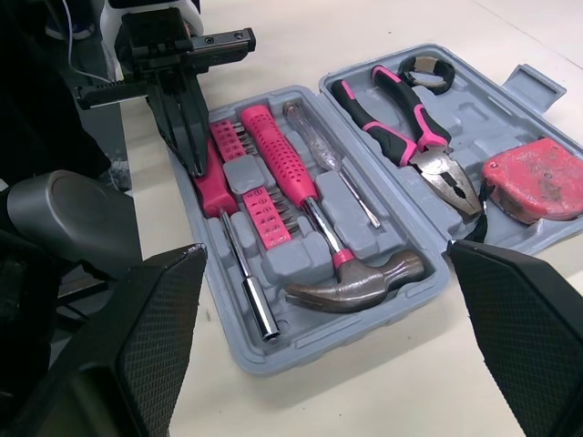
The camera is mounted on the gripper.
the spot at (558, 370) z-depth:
6 cm
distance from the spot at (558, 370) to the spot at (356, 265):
14 cm
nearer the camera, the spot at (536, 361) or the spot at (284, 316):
The spot at (536, 361)
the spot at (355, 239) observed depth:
21 cm
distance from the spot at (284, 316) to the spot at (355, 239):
6 cm
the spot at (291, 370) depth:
19 cm
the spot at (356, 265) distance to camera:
20 cm
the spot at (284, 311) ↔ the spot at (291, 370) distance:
3 cm
